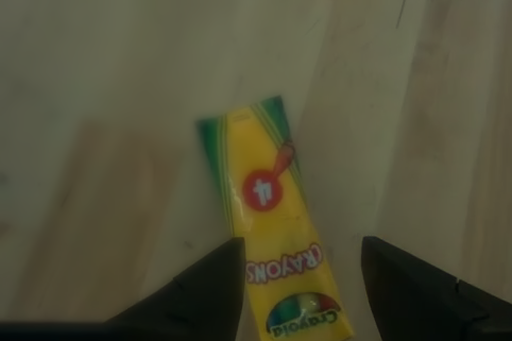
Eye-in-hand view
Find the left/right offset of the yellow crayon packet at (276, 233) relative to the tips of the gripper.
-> Left by 0.01 m
